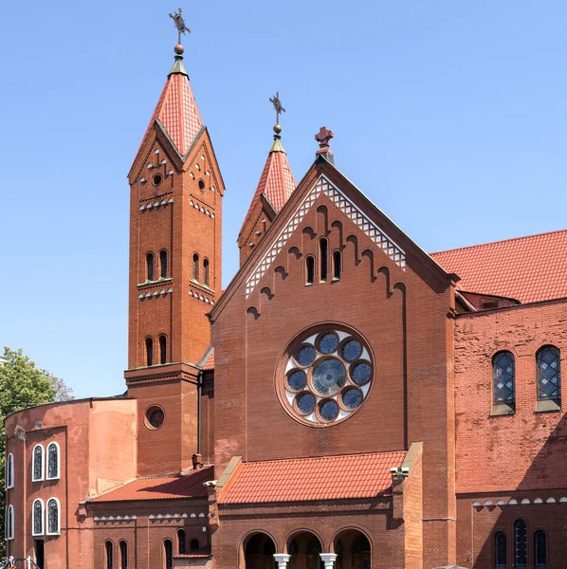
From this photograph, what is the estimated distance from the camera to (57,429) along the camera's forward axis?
57500mm

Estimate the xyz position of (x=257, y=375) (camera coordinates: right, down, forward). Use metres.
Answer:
(-1.08, 3.76, 49.84)

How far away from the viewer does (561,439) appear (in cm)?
4297

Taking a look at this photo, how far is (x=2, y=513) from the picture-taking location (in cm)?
7006

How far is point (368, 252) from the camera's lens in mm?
48031

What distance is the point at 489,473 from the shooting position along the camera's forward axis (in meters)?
44.3

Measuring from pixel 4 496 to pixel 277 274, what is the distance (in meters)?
28.1

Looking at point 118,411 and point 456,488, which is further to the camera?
point 118,411

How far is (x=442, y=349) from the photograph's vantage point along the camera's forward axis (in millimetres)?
45500

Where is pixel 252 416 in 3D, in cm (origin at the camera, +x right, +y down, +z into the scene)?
(-127, 547, 4956)

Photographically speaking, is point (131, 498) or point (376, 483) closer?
point (376, 483)

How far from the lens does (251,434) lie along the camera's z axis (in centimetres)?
4941

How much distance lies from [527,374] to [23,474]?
26904mm

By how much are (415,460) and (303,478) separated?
188 inches

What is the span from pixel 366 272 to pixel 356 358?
11.4 feet

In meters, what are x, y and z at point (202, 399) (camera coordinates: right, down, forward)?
(-3.93, 5.58, 58.09)

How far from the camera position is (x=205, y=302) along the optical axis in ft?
200

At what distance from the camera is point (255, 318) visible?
50.7m

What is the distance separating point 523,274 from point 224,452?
14713 mm

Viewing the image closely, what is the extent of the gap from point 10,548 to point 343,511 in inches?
871

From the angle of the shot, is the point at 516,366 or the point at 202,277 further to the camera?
the point at 202,277
